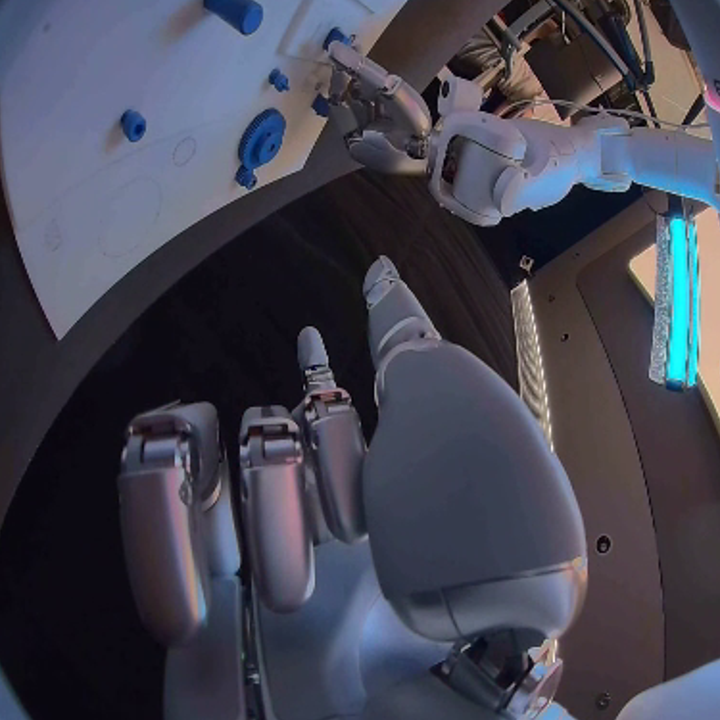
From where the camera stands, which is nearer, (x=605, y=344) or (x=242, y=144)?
(x=242, y=144)

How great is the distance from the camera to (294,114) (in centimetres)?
26.2

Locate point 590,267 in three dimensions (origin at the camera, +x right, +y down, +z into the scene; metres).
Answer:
(2.252, -0.785, 1.888)

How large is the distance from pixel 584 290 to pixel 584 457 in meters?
1.415

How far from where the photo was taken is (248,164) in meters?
0.241

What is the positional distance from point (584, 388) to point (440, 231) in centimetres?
140.8

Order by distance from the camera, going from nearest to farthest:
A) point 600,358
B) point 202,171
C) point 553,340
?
point 202,171, point 600,358, point 553,340

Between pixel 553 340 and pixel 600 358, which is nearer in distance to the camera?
pixel 600 358

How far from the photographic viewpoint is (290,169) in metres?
0.370

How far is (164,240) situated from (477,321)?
5.766 feet

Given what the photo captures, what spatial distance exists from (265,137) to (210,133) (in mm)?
65

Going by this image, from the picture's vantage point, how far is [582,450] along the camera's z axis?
1.179 metres

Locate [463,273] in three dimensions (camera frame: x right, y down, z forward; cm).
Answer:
(77.2, -53.2, 182.5)

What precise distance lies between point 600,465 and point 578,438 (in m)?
0.223

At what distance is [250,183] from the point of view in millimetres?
266

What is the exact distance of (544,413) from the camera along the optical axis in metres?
1.574

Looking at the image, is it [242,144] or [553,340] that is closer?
[242,144]

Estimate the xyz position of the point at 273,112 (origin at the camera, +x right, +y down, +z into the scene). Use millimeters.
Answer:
(-93, -206, 220)

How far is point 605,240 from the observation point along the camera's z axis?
1841 millimetres

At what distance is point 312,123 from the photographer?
12.25 inches

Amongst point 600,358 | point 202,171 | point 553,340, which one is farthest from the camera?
point 553,340

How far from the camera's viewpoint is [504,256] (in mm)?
2806

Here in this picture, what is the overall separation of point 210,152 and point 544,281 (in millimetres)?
3205
